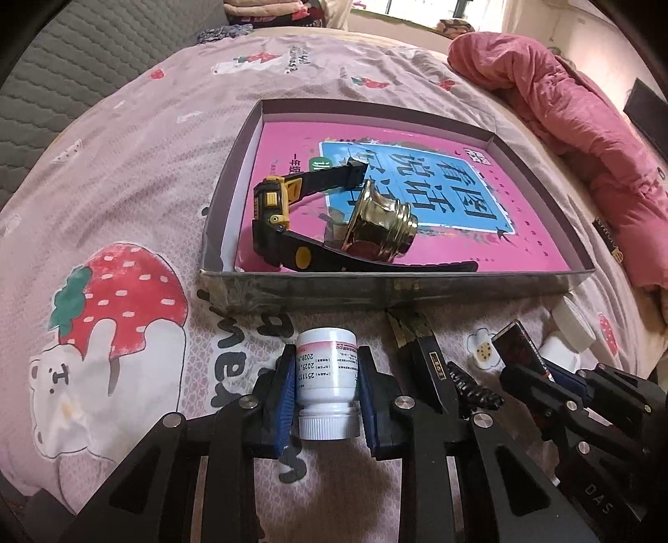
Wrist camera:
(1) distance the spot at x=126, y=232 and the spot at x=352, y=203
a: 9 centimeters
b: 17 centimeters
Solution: b: 17 centimeters
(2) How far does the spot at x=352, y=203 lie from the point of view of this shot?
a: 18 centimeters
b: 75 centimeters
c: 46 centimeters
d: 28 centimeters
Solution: a: 18 centimeters
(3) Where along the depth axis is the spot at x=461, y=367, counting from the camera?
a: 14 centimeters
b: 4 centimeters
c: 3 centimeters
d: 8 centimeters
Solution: a: 14 centimeters
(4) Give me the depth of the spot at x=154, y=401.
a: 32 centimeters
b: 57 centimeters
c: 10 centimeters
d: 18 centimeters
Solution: c: 10 centimeters
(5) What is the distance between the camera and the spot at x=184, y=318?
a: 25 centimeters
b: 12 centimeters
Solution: b: 12 centimeters
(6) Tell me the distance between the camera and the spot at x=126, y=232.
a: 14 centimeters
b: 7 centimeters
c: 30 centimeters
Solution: a: 14 centimeters
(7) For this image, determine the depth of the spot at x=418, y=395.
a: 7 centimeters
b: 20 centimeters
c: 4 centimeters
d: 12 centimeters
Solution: d: 12 centimeters
